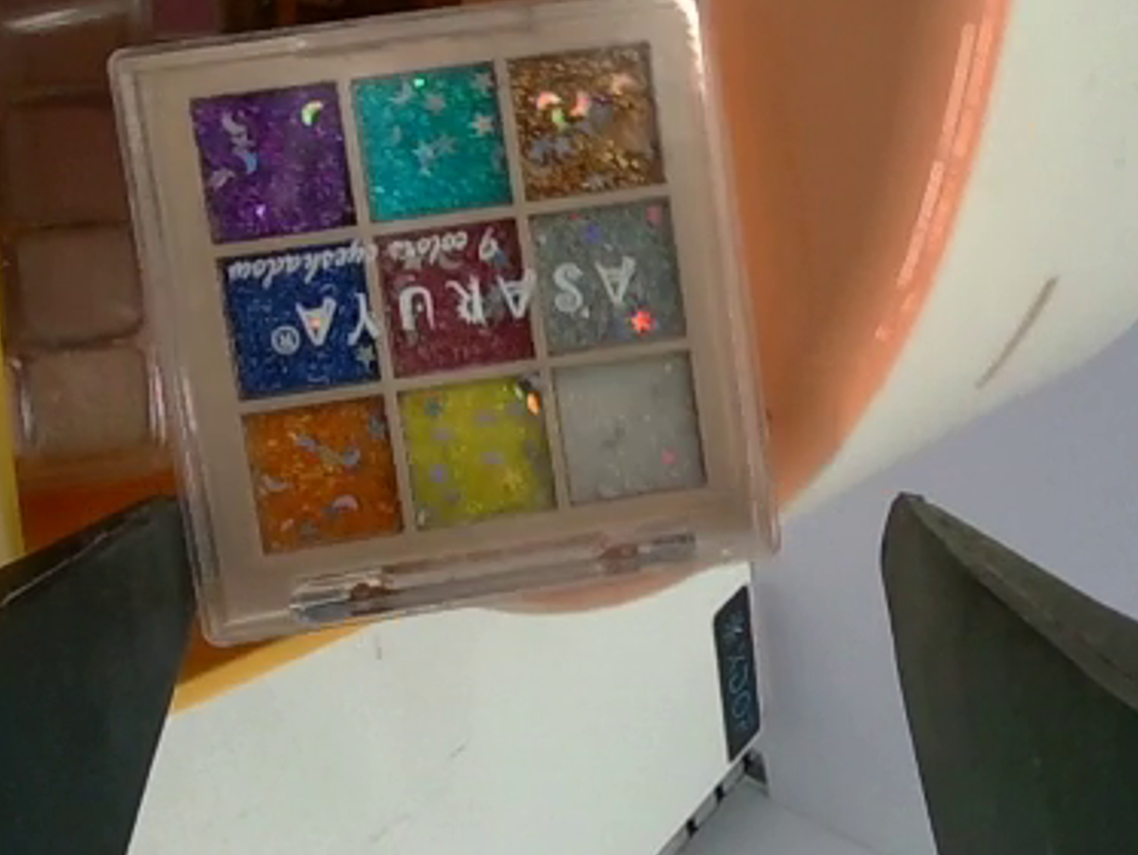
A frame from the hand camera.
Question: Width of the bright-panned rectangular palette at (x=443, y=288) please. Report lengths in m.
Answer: 0.068

